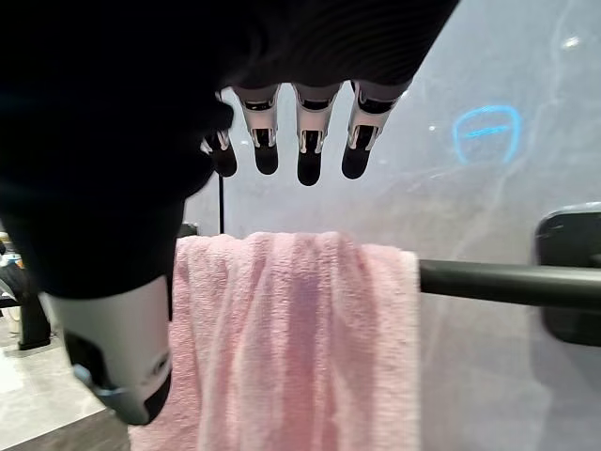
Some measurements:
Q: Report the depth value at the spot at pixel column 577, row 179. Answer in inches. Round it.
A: roughly 7 inches
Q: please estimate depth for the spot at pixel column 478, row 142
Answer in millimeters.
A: roughly 230 millimeters
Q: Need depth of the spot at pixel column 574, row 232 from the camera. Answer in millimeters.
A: roughly 187 millimeters
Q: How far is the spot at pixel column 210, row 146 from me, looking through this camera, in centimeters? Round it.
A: roughly 15 centimeters
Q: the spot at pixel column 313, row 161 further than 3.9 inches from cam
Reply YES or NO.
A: YES
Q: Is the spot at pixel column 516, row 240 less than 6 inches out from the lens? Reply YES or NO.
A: NO
